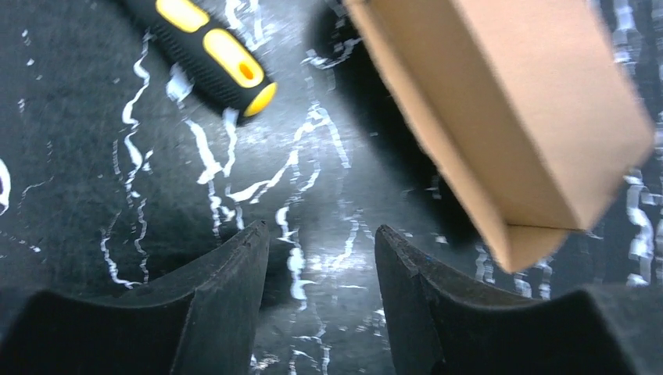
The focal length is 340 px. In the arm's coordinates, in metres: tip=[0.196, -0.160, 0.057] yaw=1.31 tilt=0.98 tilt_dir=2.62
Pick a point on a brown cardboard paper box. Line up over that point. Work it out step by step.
Brown cardboard paper box: at (507, 82)
Spot straight below the gripper: (294, 226)
Offset right in the image ~ 0.093 m
Offset up in the image ~ 0.074 m
Image right, in the arm's axes = (cos(yaw), sin(yaw)) = (cos(1.31), sin(1.31)) = (0.258, 0.966)
Image up, in the arm's axes = (-sin(yaw), cos(yaw)) = (-0.966, 0.258)
Move = offset right * image right + offset up * image up = 0.093 * (0.258, 0.966) + 0.074 * (-0.966, 0.258) = (-0.047, 0.109) m
Target = tip + move = (0.196, -0.160) + (-0.047, 0.109) = (0.149, -0.051) m
Distance to move = sqrt((-0.047)**2 + 0.109**2) = 0.119 m
Lined up already (within 0.02 m)? 0.119 >= 0.02, so no
